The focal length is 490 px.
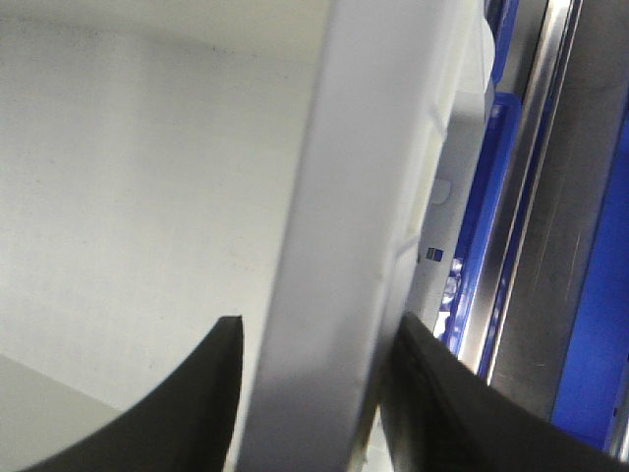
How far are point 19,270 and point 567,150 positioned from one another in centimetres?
38.1

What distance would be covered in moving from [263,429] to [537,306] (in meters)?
0.235

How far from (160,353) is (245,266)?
3.32 inches

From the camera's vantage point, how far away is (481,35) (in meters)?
0.148

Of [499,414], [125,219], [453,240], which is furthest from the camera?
[125,219]

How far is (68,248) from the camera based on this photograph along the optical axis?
0.346 m

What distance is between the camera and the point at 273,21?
20.4cm

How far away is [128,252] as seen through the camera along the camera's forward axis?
1.081 ft

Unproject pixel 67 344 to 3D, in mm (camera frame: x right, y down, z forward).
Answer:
(-176, 89, 349)

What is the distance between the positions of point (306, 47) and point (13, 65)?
251 mm

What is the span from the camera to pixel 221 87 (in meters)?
0.304

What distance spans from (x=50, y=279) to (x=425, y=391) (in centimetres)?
34.1

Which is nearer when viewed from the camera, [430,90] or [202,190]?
[430,90]

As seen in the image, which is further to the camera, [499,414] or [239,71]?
[239,71]

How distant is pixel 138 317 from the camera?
328mm

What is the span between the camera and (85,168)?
0.341 metres

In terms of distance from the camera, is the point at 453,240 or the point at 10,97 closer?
the point at 453,240

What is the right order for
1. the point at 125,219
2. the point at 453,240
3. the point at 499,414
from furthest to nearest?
1. the point at 125,219
2. the point at 453,240
3. the point at 499,414

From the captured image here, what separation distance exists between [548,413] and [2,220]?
14.86 inches

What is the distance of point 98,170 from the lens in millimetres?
337

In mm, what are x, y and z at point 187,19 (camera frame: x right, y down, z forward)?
(-61, -98, 236)

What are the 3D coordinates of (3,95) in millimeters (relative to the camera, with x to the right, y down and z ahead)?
(-229, -92, 360)

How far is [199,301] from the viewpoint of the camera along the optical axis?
0.314 meters
